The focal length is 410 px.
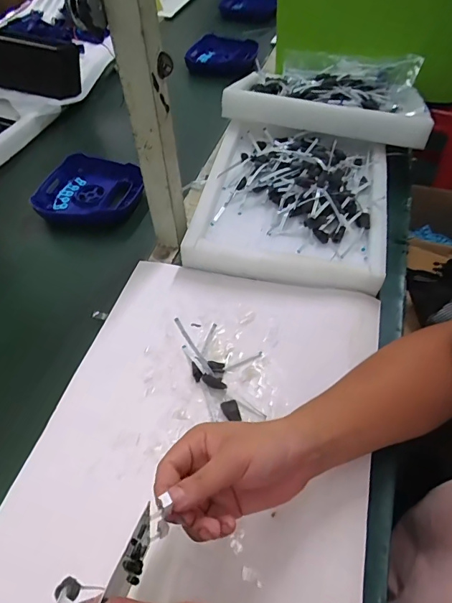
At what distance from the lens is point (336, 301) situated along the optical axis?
56.6cm

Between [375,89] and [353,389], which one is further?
[375,89]

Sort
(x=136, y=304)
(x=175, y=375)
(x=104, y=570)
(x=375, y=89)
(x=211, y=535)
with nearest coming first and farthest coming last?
(x=211, y=535) → (x=104, y=570) → (x=175, y=375) → (x=136, y=304) → (x=375, y=89)

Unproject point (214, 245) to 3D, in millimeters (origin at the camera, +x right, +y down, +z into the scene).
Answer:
(-17, -79, 576)

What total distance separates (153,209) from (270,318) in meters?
0.235

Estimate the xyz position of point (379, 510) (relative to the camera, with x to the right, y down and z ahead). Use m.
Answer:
(0.154, 0.209, 0.409)

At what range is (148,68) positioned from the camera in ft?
1.452

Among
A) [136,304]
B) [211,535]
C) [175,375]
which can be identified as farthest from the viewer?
[136,304]

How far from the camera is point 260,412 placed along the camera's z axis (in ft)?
1.563

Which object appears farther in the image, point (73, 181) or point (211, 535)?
point (73, 181)

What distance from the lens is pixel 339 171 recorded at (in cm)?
67.1

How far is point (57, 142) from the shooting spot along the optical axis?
0.982 m

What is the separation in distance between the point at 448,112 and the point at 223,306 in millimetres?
1149

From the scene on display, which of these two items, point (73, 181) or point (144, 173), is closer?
point (144, 173)

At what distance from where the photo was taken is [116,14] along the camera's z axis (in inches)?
16.14

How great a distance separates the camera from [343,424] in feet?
1.251

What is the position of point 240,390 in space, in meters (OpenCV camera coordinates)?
(0.018, 0.108, 0.498)

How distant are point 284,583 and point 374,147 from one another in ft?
2.102

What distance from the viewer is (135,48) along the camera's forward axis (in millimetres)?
429

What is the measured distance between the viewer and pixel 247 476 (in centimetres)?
32.7

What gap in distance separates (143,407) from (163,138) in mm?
334

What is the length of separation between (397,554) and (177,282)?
43.1cm

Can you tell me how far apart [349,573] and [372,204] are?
1.592ft
